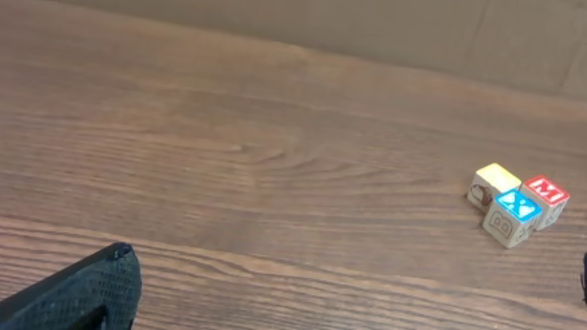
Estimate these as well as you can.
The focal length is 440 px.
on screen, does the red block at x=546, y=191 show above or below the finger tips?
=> above
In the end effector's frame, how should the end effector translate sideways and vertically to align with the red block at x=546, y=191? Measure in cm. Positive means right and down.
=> (15.9, 14.8)
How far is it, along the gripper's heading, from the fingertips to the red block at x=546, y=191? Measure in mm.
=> 231
